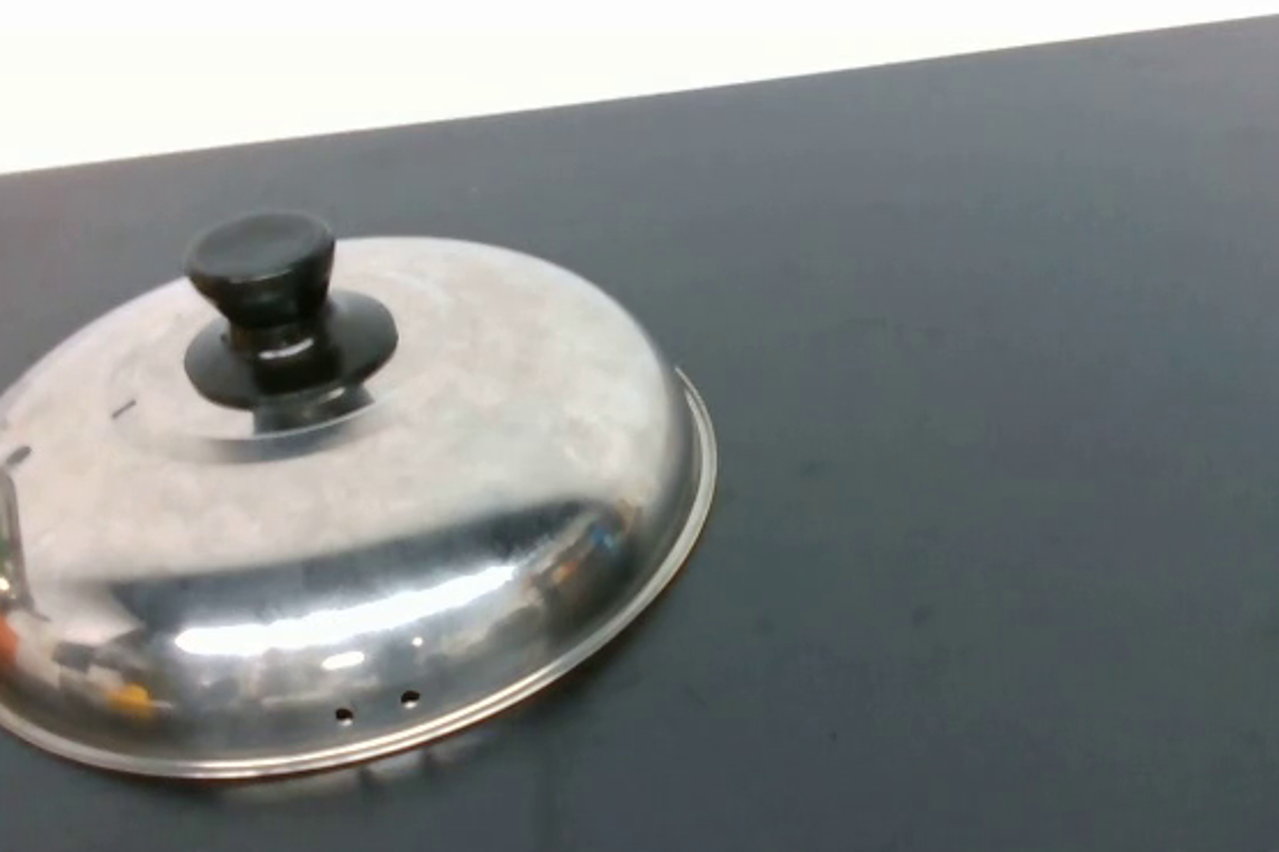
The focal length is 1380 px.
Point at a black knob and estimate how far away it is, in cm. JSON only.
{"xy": [261, 265], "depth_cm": 32.7}
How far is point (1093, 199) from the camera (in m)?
0.47
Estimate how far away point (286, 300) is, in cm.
33.0
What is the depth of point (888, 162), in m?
0.49
